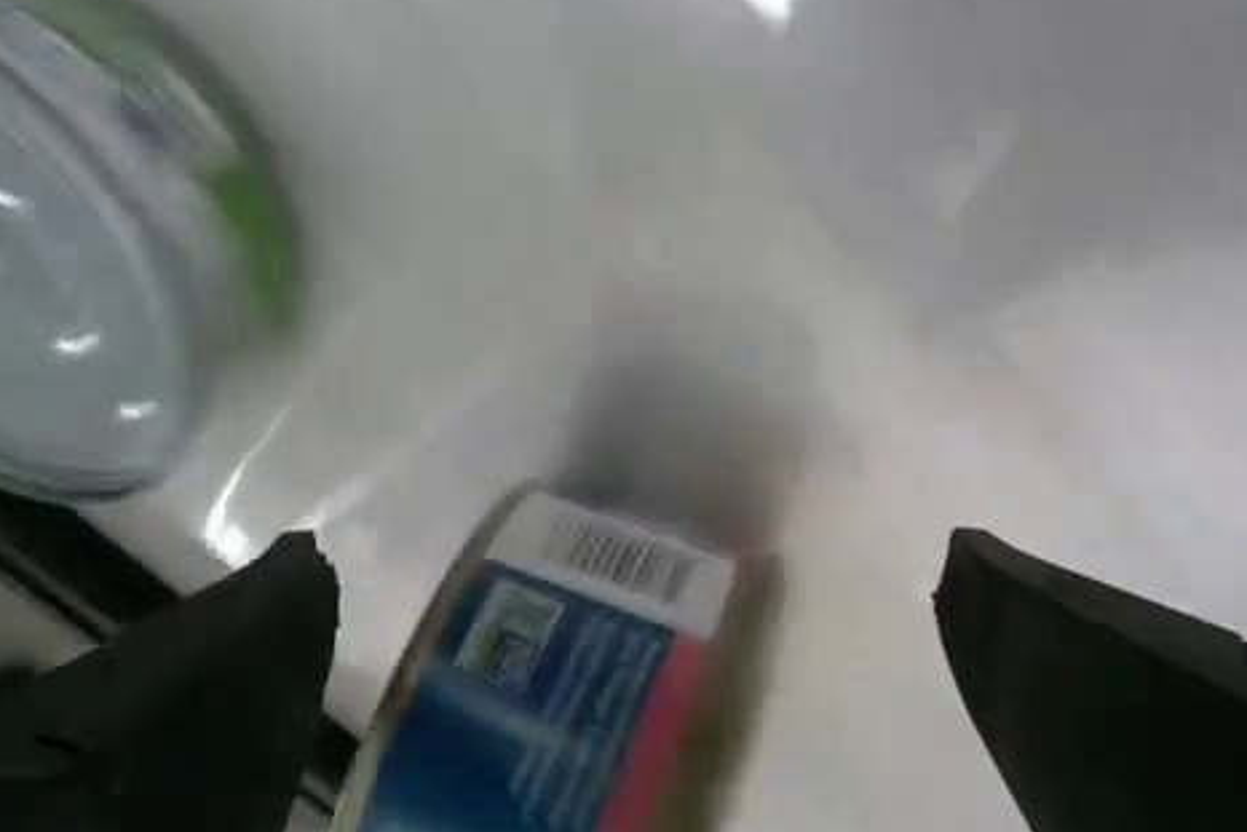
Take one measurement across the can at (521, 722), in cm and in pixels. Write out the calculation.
True size ≈ 4.5 cm
Edge pixels: (393, 683), (722, 785)
Size in the image = √((722 - 393)² + (785 - 683)²) = 344 px
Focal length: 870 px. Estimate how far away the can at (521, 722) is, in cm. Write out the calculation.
Distance from the camera = focal length · true size / size in the image = 870 · 4.5 / 344 = 11.4 cm
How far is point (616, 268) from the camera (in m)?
0.139
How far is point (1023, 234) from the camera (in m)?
0.117
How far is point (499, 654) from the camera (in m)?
0.114
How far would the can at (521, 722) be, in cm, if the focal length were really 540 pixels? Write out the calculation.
Distance from the camera = focal length · true size / size in the image = 540 · 4.5 / 344 = 7.1 cm
